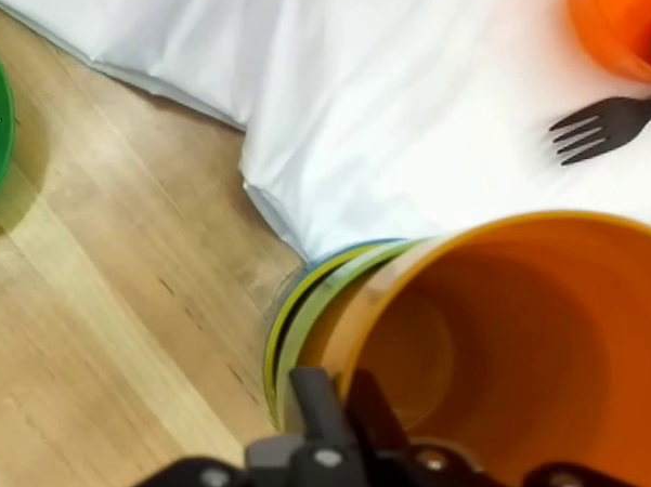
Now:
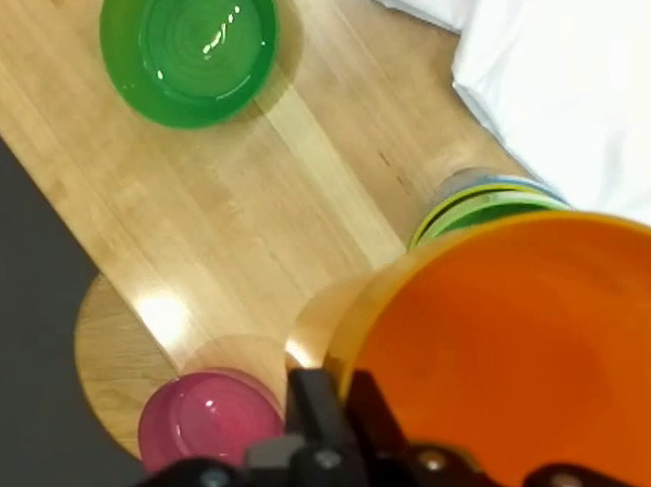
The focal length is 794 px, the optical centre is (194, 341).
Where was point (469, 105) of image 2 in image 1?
[265, 213]
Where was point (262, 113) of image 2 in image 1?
[4, 232]
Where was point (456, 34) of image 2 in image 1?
[240, 129]
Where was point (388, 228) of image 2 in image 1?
[179, 375]
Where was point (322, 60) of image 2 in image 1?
[77, 164]
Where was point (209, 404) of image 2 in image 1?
out of view
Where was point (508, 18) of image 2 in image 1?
[298, 112]
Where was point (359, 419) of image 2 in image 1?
on the gripper
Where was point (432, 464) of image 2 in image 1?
on the gripper
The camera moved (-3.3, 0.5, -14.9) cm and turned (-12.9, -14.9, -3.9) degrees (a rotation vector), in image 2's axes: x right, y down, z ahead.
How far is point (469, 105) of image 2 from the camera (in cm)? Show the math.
Match in image 1: (265, 213)
Lens distortion: small
Without the rotation = (265, 213) rotated by (12.9, 14.9, 3.9) degrees = (513, 17)
Disparity in y = 17 - 105 = -88 px
Pixels from centre = 17 - 341 = -324 px
Depth = (focal length * move down - pixels from centre * move ahead) / disparity = (794 * 0.5 - (-324) * (-14.9)) / (-88) = (397 - 4827.6) / (-88) = -4430.6 / (-88) = 50.3 cm
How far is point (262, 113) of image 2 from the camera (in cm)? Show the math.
Match in image 1: (4, 232)
Lens distortion: small
Without the rotation = (4, 232) rotated by (12.9, 14.9, 3.9) degrees = (224, 39)
Disparity in y = 39 - 113 = -74 px
Pixels from centre = 39 - 341 = -302 px
Depth = (focal length * move down - pixels from centre * move ahead) / disparity = (794 * 0.5 - (-302) * (-14.9)) / (-74) = (397 - 4499.8) / (-74) = -4102.8 / (-74) = 55.4 cm
